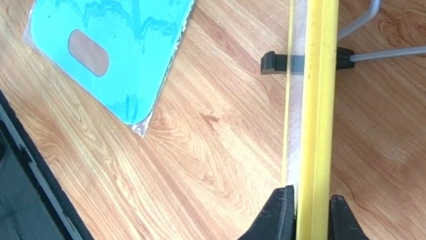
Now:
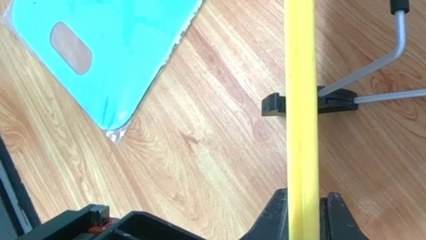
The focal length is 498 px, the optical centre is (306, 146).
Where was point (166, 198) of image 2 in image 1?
[196, 181]
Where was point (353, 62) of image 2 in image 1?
[357, 9]
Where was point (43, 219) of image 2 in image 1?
[86, 222]
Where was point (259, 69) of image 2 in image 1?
[267, 36]
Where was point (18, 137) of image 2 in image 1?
[53, 148]
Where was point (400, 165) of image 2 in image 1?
[419, 105]
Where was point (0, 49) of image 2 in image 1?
[25, 67]
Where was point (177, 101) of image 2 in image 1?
[193, 84]
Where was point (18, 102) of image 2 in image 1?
[48, 114]
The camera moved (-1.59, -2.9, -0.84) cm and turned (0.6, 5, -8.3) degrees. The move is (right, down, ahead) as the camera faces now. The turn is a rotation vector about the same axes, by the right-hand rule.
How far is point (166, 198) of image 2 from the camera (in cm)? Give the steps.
In image 1: (196, 181)
Lens distortion: small
Without the rotation = (196, 181) rotated by (-0.6, -5, 8.3) degrees = (145, 167)
Shift in y = 167 − 198 = -31 px
Pixels from centre = 167 − 146 = 21 px
Depth = (focal length × move down − pixels from centre × move ahead) / shift = (498 × (-2.9) − 21 × (-0.84)) / (-31) = (-1444.2 − (-17.64)) / (-31) = -1426.56 / (-31) = 46.0 cm
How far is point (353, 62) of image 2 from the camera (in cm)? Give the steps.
In image 1: (357, 9)
Lens distortion: small
Without the rotation = (357, 9) rotated by (-0.6, -5, 8.3) degrees = (332, 21)
Shift in y = 21 − 62 = -41 px
Pixels from centre = 21 − 146 = -125 px
Depth = (focal length × move down − pixels from centre × move ahead) / shift = (498 × (-2.9) − (-125) × (-0.84)) / (-41) = (-1444.2 − 105) / (-41) = -1549.2 / (-41) = 37.8 cm
